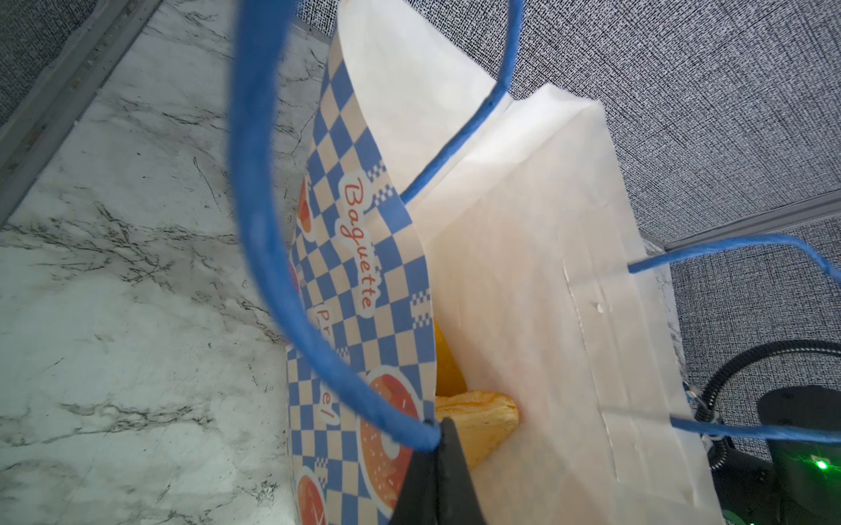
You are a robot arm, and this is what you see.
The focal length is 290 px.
[request] to get to the paper bag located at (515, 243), which way does the gripper go and how far on each axis
Answer in m. No need to be exact. Use a full sentence.
[reply] 0.06 m right, 0.01 m up and 0.13 m forward to get there.
